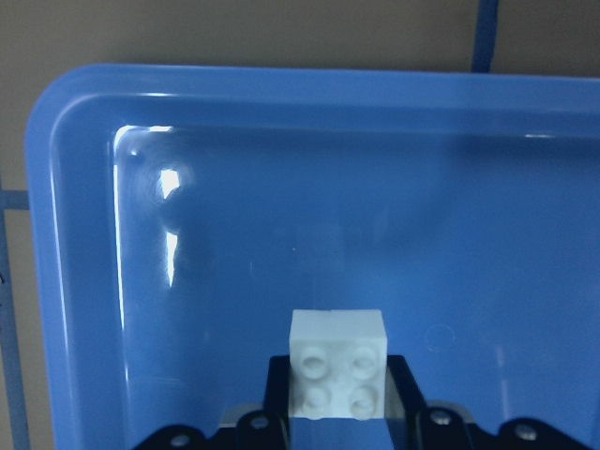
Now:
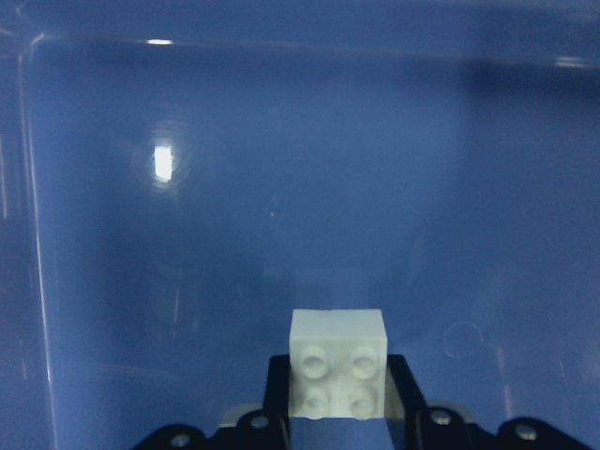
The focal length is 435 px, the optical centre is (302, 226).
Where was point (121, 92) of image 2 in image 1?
[180, 165]
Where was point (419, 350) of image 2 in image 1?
[407, 347]
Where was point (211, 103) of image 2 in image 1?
[246, 171]
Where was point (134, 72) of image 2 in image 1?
[190, 151]
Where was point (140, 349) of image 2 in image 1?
[194, 354]
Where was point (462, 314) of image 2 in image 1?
[438, 318]
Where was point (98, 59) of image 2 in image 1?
[164, 143]
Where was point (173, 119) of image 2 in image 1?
[219, 183]
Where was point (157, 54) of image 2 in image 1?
[205, 138]
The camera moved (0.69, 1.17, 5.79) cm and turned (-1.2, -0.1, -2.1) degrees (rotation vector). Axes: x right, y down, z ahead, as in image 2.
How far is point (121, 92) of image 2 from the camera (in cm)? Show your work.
Match in image 1: (180, 165)
Lens distortion: small
Corrected for the turn = (180, 165) rotated by (1.2, 0.1, 2.1) degrees = (183, 151)
Parallax in x = 183 - 121 = 62 px
Pixels from centre = 183 - 302 = -119 px
Depth = (focal length * move right - pixels from centre * move ahead) / parallax = (435 * 0.69 - (-119) * 5.79) / 62 = (300.15 - (-689.01)) / 62 = 989.16 / 62 = 16.0 cm
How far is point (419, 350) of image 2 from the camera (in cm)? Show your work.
Match in image 1: (407, 347)
Lens distortion: small
Corrected for the turn = (407, 347) rotated by (1.2, 0.1, 2.1) degrees = (403, 341)
Parallax in x = 403 - 419 = -16 px
Pixels from centre = 403 - 302 = 101 px
Depth = (focal length * move right - pixels from centre * move ahead) / parallax = (435 * 0.69 - 101 * 5.79) / (-16) = (300.15 - 584.79) / (-16) = -284.64 / (-16) = 17.8 cm
